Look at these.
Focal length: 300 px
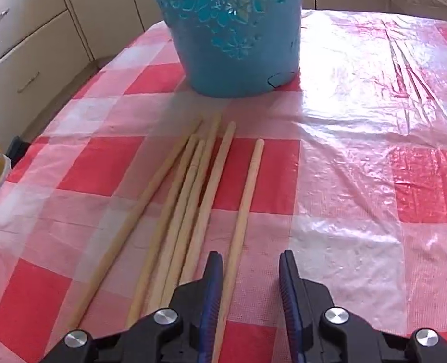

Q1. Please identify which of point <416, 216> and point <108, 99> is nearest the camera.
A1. point <416, 216>

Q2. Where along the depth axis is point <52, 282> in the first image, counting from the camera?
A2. ~144 millimetres

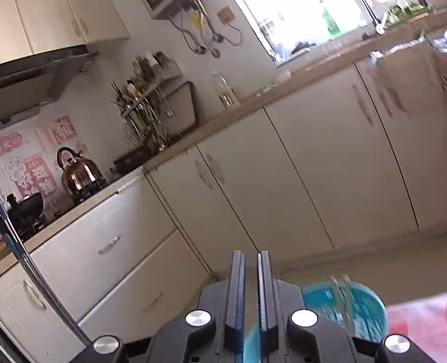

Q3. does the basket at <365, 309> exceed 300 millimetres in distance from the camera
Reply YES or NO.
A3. NO

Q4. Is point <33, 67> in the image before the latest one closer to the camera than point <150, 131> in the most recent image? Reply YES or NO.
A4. YES

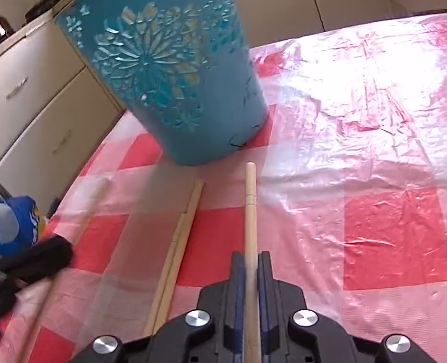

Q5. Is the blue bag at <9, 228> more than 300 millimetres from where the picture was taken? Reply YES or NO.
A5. YES

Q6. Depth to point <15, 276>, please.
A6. ~119 millimetres

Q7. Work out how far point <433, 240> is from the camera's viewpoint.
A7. ~116 millimetres

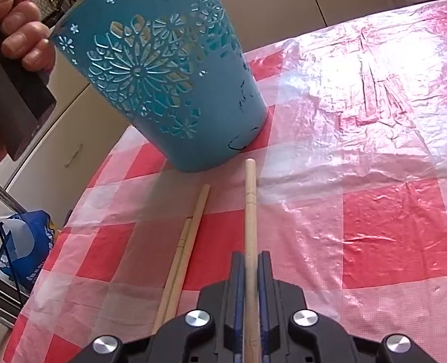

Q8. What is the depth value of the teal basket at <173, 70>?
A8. ~178 millimetres

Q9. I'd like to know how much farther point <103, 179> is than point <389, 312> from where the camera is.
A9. ~234 millimetres

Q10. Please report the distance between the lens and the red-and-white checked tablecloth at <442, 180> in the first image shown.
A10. ~137 millimetres

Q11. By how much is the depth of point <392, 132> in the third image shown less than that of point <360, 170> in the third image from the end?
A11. 807 millimetres

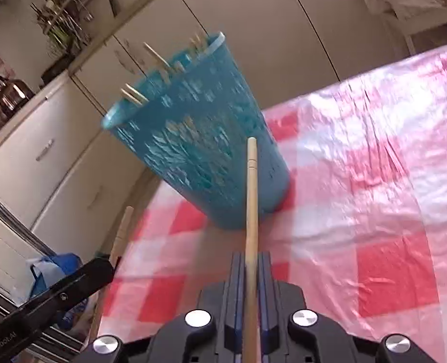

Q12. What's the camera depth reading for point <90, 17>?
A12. ~1472 millimetres

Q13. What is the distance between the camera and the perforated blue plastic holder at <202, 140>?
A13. ~223 millimetres

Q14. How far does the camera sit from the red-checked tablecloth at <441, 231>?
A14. ~162 millimetres

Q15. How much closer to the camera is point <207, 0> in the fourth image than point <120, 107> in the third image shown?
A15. 1364 millimetres

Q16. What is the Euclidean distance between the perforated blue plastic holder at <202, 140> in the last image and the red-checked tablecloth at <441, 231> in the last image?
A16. ~189 millimetres

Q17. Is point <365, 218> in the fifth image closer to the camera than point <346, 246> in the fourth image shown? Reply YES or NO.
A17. NO

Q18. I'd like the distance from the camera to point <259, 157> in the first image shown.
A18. ~174 millimetres

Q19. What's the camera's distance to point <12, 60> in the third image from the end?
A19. ~961 millimetres

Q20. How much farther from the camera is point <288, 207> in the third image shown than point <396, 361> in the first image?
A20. 115 millimetres

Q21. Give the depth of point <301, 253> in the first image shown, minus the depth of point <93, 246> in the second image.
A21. -1050 millimetres

